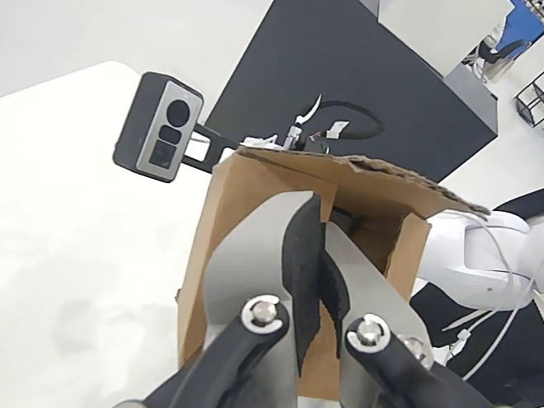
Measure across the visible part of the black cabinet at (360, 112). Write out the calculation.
Actual span ≈ 74.4 cm
Endpoints: (247, 47), (456, 168)
Span in pixels = √((456 - 247)² + (168 - 47)²) = 241 px
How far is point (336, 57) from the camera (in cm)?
112.7
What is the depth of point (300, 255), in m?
0.11
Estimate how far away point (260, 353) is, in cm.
8.2
